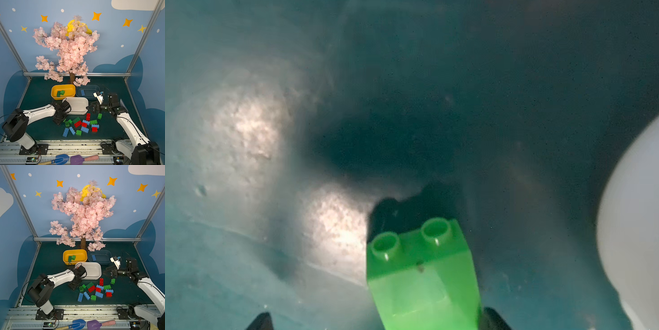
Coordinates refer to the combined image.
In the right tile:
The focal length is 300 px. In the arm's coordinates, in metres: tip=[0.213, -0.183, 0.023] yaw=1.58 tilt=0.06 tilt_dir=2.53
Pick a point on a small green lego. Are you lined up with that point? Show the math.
Small green lego: at (421, 296)
Spot straight below the gripper: (371, 323)
Offset right in the picture ≈ 0.015 m
Offset up in the picture ≈ 0.010 m
Picture right, in the arm's axes = (cos(yaw), sin(yaw)) = (cos(1.58), sin(1.58)) = (-0.009, 1.000)
Picture up, in the arm's axes = (-sin(yaw), cos(yaw)) = (-1.000, -0.009)
Move = offset right × picture right + offset up × picture up = 0.015 × (-0.009, 1.000) + 0.010 × (-1.000, -0.009) = (-0.010, 0.015) m
Target = tip + move = (0.213, -0.183) + (-0.010, 0.015) = (0.203, -0.168) m
Distance to move = √((-0.010)² + 0.015²) = 0.018 m
Lined up (within 0.02 m)? 0.018 < 0.02, so yes
